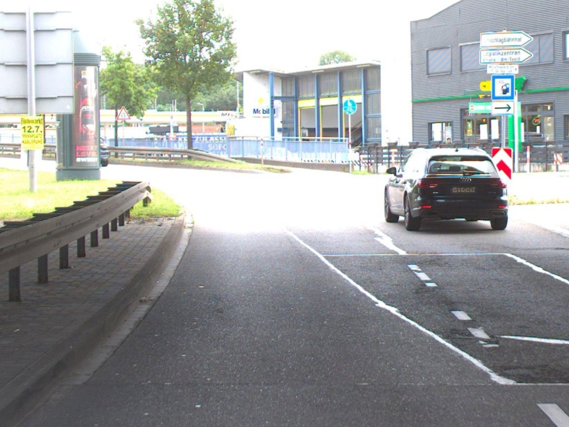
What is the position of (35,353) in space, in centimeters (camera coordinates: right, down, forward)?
(-174, 97, 1216)

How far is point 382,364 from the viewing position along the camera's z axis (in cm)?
1276

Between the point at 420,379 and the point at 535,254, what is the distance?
12.4m

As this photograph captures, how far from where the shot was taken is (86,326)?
1394 centimetres

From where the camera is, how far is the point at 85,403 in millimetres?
10773

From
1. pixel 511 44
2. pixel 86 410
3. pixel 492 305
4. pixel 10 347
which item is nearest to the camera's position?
pixel 86 410

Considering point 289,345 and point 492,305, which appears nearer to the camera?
point 289,345

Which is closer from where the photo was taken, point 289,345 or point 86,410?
point 86,410

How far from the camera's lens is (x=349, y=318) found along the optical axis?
16.2 m

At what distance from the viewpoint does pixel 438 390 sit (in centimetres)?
1148

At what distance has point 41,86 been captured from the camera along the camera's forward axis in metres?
51.3

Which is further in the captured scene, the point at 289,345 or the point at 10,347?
the point at 289,345

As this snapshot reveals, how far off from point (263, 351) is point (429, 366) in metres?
1.53

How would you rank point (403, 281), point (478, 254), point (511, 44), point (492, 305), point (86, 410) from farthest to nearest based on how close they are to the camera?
point (511, 44) > point (478, 254) > point (403, 281) > point (492, 305) > point (86, 410)

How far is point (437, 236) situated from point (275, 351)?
15.2 m

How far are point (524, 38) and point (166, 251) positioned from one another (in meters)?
19.1

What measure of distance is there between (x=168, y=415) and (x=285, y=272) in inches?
438

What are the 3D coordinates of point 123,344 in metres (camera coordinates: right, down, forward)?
(-1.29, 1.05, 13.99)

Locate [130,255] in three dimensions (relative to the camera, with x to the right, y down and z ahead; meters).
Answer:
(-1.96, 0.54, 22.05)

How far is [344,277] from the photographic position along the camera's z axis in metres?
20.7

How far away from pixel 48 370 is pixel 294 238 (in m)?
17.0

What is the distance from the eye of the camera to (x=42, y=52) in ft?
168

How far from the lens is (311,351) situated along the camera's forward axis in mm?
13478
